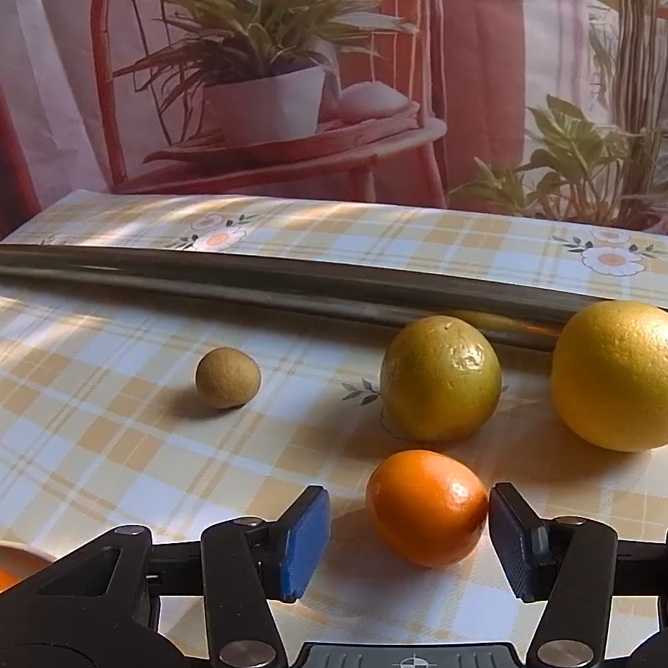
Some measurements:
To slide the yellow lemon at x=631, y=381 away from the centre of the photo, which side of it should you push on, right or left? Left
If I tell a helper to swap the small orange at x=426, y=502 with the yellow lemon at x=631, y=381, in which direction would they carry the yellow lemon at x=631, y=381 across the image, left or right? Left
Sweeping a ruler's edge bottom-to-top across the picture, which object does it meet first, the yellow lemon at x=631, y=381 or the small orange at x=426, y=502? The small orange
